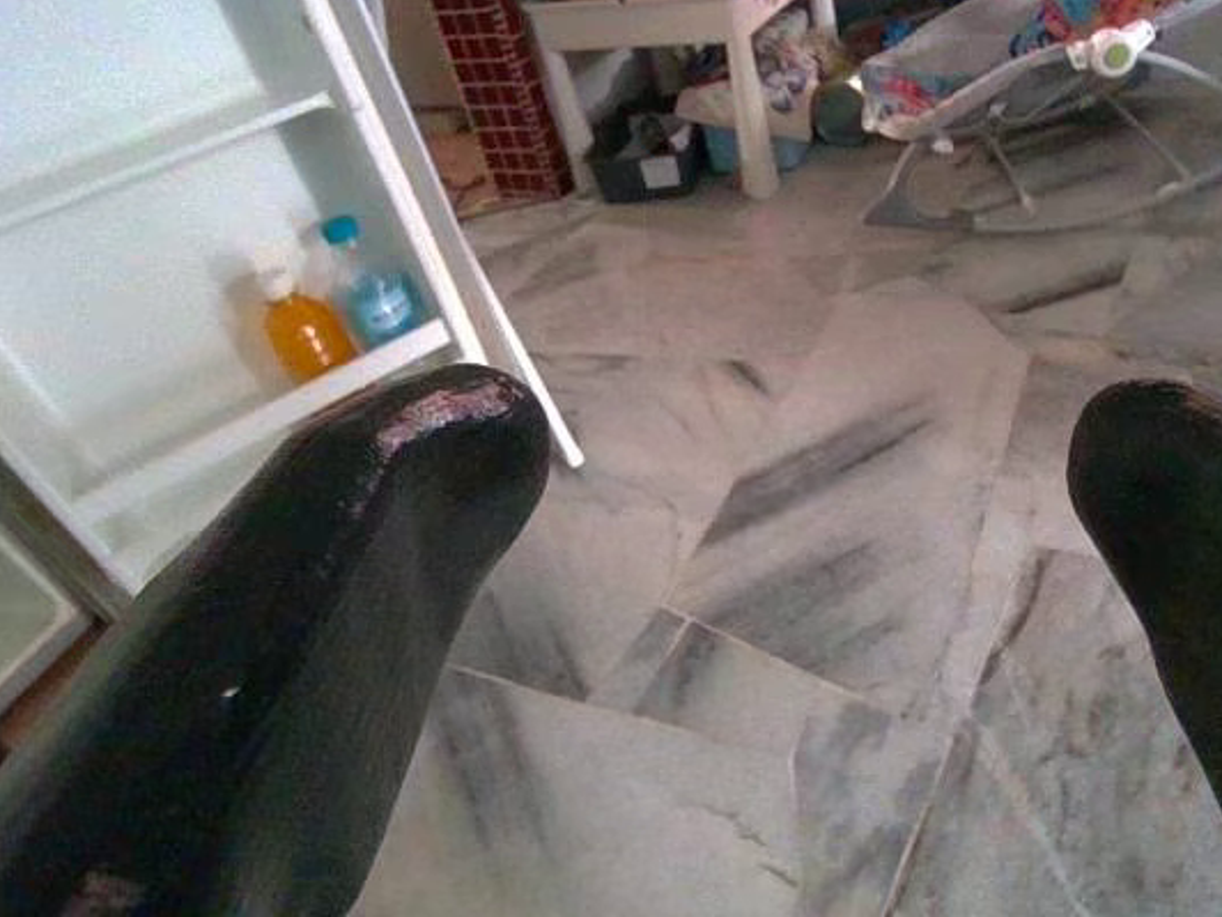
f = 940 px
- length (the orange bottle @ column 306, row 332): 4.0 inches
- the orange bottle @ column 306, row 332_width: 2.2 inches
